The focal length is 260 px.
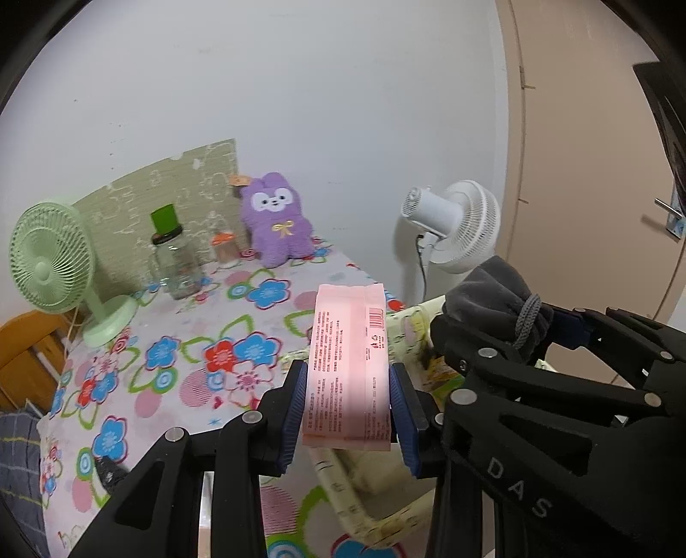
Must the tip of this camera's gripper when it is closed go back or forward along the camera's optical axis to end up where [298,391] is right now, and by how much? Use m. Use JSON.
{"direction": "back", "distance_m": 0.029}

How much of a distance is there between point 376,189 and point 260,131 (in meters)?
0.38

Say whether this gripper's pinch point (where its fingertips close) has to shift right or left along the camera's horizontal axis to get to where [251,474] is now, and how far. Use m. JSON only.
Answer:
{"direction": "left", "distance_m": 0.025}

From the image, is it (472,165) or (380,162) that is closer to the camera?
(380,162)

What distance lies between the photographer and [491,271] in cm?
12.3

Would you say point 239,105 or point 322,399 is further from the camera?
point 239,105

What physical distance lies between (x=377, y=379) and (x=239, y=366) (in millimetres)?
268

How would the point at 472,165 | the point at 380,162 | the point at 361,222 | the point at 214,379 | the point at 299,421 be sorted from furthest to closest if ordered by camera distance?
the point at 472,165 > the point at 361,222 > the point at 380,162 > the point at 214,379 > the point at 299,421

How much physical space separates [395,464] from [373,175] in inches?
28.31

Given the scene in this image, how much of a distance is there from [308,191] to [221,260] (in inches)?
11.17

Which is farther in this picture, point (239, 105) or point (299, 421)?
point (239, 105)

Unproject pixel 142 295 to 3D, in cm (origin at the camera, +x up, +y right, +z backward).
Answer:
(1.1, -49.6, -50.6)

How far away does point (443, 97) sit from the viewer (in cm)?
64.5

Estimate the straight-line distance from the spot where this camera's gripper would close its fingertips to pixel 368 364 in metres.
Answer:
0.01

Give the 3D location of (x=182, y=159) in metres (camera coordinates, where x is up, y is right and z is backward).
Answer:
(0.315, -0.367, -0.447)

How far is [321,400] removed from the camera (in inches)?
4.43

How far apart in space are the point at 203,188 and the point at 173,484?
0.63 meters

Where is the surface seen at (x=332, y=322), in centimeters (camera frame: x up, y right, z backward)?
(-1.2, -0.7, -13.6)

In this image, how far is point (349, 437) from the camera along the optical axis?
0.339 feet

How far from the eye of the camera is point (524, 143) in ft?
2.43

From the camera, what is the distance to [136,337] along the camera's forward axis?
384mm

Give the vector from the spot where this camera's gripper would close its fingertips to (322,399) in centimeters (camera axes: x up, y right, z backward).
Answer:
(-1.0, -1.0, 1.8)

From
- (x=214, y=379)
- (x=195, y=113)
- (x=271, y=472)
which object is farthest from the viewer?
(x=195, y=113)

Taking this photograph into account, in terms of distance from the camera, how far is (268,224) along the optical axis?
20.23 inches

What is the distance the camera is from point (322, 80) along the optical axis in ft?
1.60

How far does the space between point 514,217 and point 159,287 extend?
1.31 m

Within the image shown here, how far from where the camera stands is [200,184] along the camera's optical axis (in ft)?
1.64
